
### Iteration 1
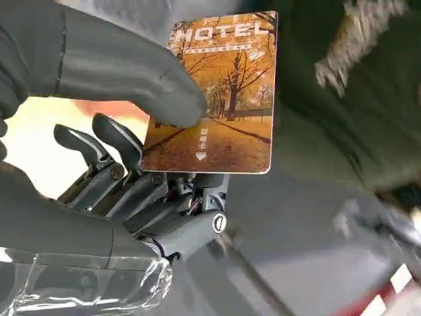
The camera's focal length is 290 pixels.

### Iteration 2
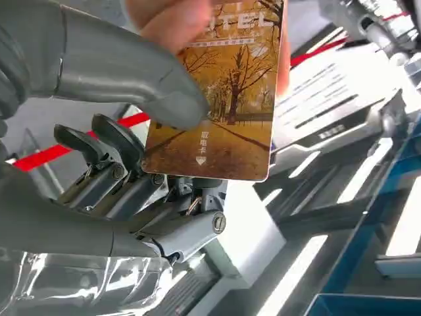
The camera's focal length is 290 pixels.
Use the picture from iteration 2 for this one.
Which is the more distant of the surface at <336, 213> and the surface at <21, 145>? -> The surface at <336, 213>
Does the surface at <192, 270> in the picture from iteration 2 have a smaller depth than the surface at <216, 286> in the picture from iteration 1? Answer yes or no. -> No
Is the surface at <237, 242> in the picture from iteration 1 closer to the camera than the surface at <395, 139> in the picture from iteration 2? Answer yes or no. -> Yes
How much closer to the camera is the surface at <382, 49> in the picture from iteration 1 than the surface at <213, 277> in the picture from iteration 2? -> 11.2 ft
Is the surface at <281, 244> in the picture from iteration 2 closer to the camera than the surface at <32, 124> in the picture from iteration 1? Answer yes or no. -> No
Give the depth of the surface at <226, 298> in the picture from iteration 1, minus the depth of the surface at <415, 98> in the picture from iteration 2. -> -13.7 ft
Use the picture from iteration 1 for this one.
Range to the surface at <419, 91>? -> About 1.4 ft
